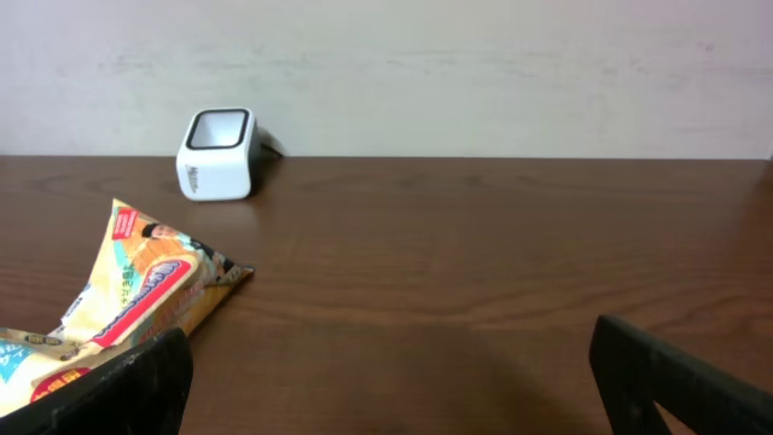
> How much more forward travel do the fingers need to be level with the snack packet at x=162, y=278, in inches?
6.7 inches
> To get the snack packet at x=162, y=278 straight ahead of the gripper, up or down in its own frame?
down
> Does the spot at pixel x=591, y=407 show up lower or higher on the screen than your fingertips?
lower
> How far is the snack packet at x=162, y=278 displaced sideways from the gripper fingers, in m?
0.164 metres to the left
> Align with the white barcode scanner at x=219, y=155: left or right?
left
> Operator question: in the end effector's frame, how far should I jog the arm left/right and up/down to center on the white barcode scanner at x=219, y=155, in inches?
7.8 inches to the left; 2.2 inches down
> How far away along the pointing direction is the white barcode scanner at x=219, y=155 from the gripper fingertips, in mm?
380 millimetres
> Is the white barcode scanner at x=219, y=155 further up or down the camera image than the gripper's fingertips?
up
